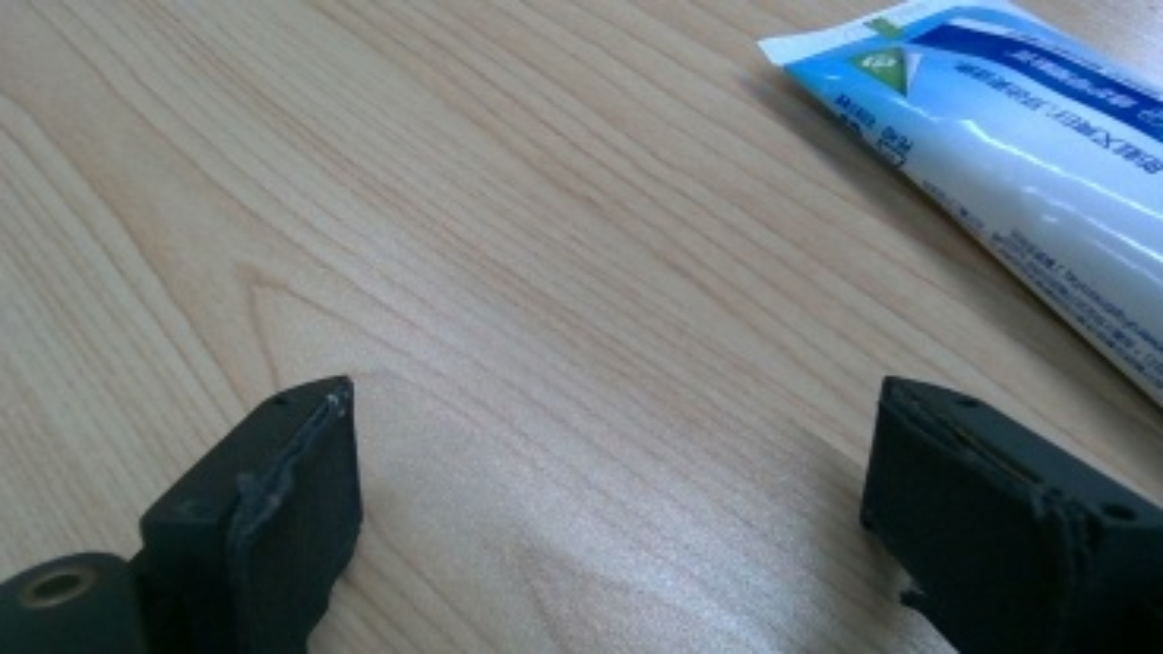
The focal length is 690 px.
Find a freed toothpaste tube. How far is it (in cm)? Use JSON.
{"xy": [1066, 159], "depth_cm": 11.0}
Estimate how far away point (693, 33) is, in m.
0.160
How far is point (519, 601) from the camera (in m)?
0.098
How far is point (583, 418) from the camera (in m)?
0.112
